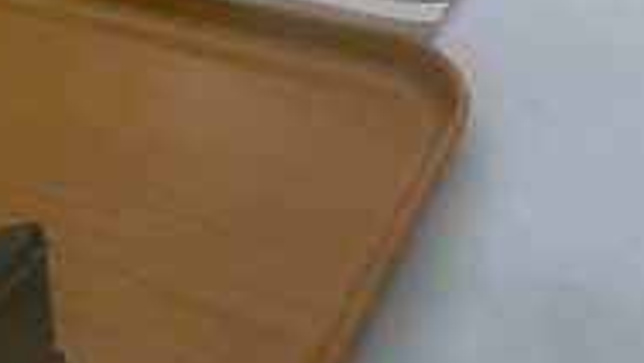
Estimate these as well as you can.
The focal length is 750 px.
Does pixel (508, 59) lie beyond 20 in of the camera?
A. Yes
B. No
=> B.
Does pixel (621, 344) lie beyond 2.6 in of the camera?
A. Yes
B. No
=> A.
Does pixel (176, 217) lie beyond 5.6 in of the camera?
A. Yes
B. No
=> A.
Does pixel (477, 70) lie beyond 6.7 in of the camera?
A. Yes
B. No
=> A.
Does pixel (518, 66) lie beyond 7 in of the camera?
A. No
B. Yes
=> B.
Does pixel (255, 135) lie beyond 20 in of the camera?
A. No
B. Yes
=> A.
